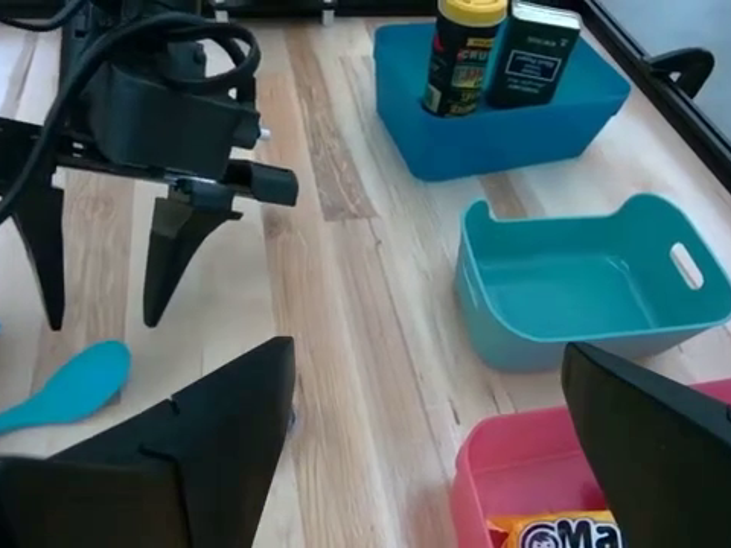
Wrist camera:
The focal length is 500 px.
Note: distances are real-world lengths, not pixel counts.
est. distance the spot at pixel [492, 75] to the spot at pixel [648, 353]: 283 millimetres
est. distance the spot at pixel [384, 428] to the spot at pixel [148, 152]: 182 millimetres
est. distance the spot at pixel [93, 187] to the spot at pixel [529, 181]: 334 millimetres
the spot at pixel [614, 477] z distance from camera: 85 millimetres
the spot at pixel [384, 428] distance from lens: 275 millimetres
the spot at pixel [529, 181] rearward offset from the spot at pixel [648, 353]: 113 millimetres
